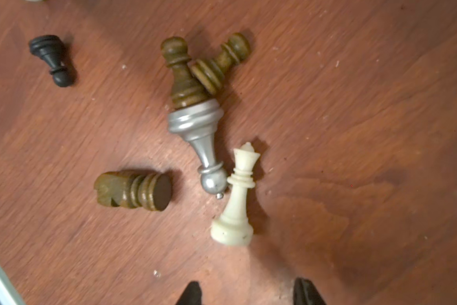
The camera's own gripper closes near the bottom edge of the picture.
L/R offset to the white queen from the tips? 0.3 inches to the left
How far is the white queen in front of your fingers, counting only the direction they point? about 1.3 inches
